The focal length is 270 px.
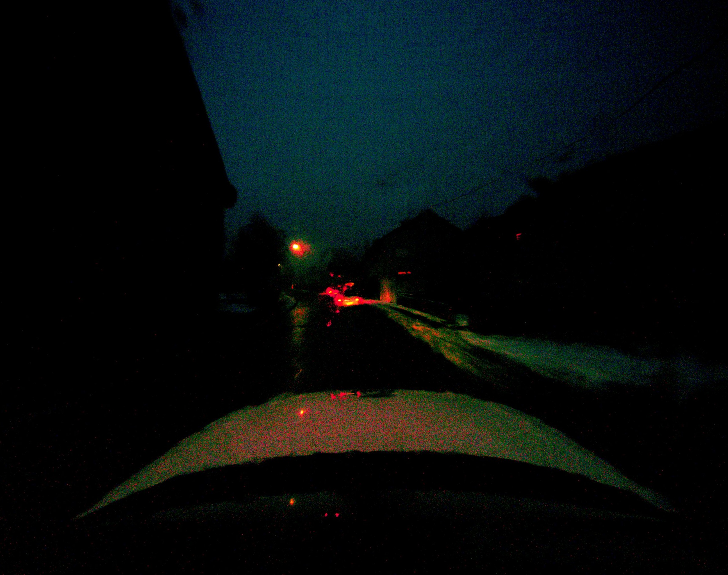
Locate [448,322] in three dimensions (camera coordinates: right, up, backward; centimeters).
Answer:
(312, -139, -1064)

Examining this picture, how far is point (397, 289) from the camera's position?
23.3 m

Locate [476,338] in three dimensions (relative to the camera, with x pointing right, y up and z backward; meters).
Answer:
(2.89, -1.41, -7.34)

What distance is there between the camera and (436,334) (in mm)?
8214

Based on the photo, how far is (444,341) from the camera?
7019 mm

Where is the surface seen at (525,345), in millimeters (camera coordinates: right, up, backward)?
(3929, -1484, -6832)

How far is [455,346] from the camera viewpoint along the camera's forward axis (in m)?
6.47

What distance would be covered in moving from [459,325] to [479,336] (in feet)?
9.22

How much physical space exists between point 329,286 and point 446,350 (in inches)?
1052

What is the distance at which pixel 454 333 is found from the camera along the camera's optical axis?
27.6ft

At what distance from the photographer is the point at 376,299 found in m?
28.7

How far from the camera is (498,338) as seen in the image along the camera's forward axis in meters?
7.74

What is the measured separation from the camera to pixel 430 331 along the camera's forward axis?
28.1 feet

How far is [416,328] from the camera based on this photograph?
30.9 feet
